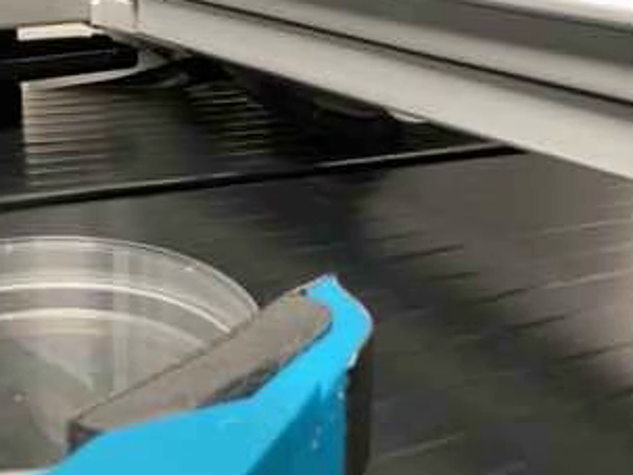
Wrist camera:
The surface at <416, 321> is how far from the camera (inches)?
~9.9 in.
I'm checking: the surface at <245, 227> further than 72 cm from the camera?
No.
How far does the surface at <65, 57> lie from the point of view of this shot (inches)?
~16.4 in.
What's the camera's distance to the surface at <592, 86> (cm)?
~24.8 cm.
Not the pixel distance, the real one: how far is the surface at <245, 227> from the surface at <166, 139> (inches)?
~4.1 in.
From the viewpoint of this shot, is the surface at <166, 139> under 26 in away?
Yes.
